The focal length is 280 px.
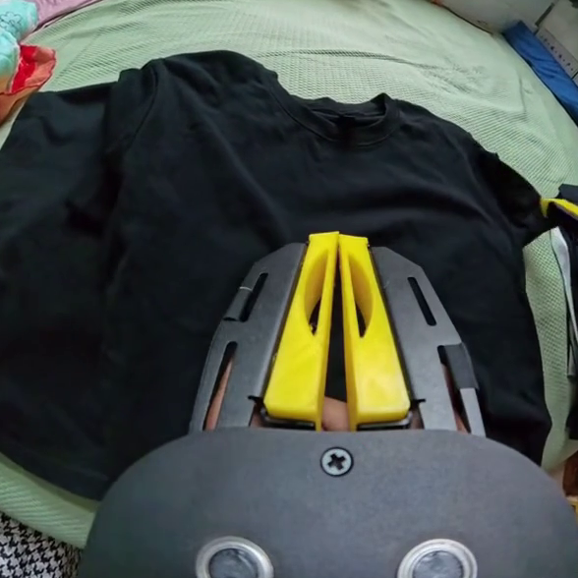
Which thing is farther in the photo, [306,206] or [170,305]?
[306,206]

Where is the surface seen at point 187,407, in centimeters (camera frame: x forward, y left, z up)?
(21.1, 8.5, -9.7)

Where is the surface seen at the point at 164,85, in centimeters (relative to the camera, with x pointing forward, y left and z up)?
(26.0, 16.3, 23.5)

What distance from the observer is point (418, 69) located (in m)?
0.483

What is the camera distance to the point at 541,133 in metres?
0.503

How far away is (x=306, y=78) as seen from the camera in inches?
15.07

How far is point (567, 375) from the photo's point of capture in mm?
301

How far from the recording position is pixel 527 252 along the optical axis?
1.158 feet

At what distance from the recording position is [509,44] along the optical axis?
820 millimetres

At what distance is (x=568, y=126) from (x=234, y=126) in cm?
134.8

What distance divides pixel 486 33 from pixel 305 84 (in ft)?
4.815

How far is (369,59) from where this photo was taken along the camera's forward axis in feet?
1.467

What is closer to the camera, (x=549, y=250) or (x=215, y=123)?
(x=215, y=123)

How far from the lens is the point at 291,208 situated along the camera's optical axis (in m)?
0.304

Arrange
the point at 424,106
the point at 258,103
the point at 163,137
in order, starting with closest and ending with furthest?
the point at 163,137
the point at 258,103
the point at 424,106

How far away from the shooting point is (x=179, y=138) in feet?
0.855

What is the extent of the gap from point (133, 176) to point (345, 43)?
0.559 metres

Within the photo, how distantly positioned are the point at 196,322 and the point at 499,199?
0.495m

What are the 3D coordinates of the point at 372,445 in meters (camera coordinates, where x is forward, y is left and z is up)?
(0.053, -0.016, -0.034)

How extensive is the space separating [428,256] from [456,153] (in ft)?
0.739

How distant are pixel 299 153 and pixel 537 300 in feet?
1.447

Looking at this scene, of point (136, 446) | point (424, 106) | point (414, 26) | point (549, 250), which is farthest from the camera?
point (414, 26)

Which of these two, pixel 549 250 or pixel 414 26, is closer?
pixel 549 250
